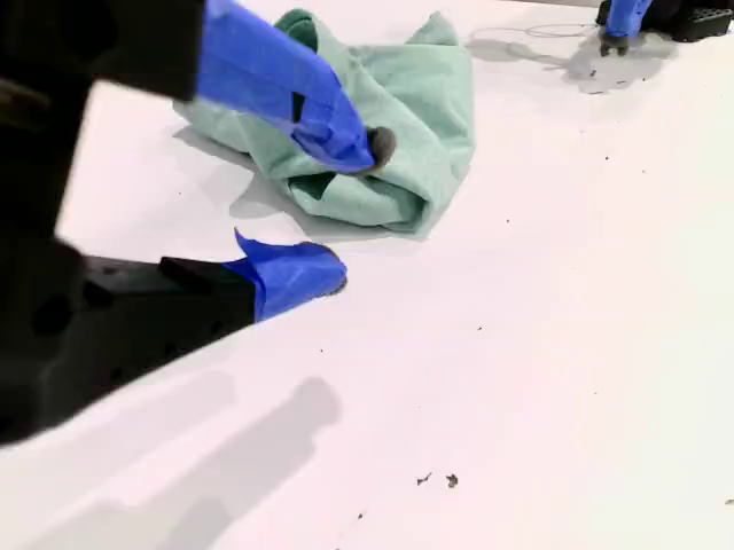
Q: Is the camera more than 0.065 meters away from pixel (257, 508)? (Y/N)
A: Y
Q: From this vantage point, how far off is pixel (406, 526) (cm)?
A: Approx. 9.7 centimeters
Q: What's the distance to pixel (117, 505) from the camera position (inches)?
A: Approx. 4.0 inches
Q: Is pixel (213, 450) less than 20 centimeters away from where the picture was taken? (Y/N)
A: Y
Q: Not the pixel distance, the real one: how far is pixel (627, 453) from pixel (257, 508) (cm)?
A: Approx. 8.7 centimeters
